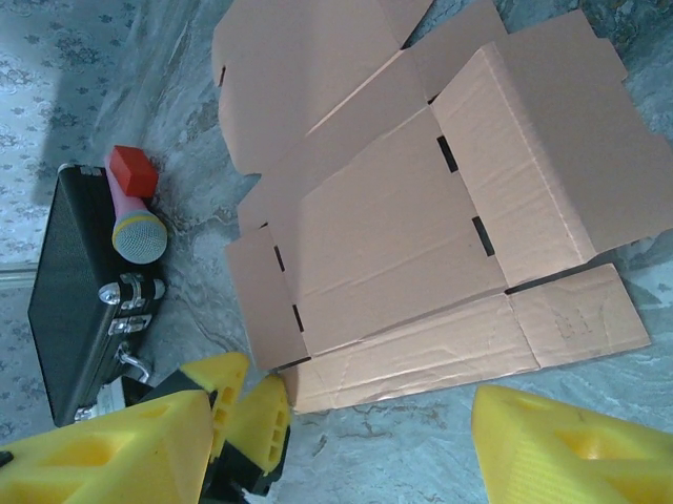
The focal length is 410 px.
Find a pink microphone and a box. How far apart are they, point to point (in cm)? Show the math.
Pink microphone: at (139, 235), depth ≈ 40.5 cm
Box: at (459, 172), depth ≈ 20.6 cm
Difference in the image plane ≈ 25.9 cm
Depth difference = 40.5 − 20.6 = 19.9 cm
Total distance = √(difference in the image plane² + depth difference²) = √(25.9² + 19.9²) = 32.7 cm
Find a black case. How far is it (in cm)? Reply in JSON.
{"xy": [95, 301], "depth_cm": 40.8}
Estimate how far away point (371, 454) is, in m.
0.26
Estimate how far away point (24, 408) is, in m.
0.74
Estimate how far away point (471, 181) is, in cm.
19.7
